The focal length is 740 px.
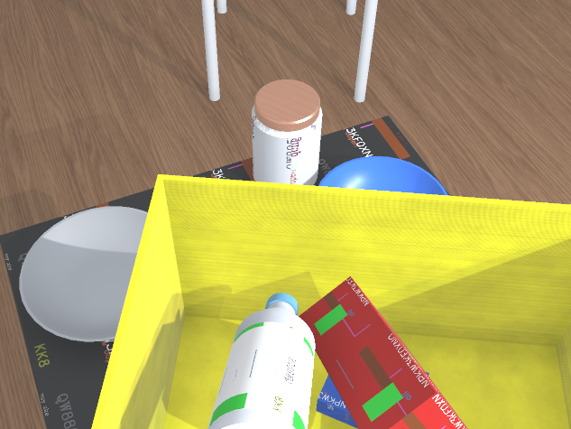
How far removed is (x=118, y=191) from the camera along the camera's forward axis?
172.0 centimetres

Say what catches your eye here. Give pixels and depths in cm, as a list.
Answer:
- bottle (267, 372): 52.0 cm
- jar (286, 133): 81.3 cm
- bowl (83, 273): 81.7 cm

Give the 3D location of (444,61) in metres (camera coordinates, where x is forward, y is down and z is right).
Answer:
(2.041, -0.421, 0.438)

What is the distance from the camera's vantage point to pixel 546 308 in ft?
2.354

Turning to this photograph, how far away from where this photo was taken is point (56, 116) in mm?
1878

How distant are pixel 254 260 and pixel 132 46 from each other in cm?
151.3

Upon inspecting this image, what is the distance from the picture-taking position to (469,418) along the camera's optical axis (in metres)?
0.719

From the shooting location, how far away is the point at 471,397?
2.403ft

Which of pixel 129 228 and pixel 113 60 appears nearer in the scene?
pixel 129 228

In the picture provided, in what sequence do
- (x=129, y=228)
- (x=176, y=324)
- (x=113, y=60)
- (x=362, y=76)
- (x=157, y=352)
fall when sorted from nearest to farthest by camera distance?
(x=157, y=352)
(x=176, y=324)
(x=129, y=228)
(x=362, y=76)
(x=113, y=60)

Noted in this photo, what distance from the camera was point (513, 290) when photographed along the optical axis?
69.9 cm

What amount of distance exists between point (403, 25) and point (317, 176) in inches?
53.31

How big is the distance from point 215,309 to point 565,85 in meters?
1.535

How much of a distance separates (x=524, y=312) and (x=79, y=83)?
1.528m

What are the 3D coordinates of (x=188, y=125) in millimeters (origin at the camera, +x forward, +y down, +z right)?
(1866, -227, -245)

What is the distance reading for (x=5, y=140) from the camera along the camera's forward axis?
1.820m

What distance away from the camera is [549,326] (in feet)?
2.432

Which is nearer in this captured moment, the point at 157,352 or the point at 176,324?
the point at 157,352
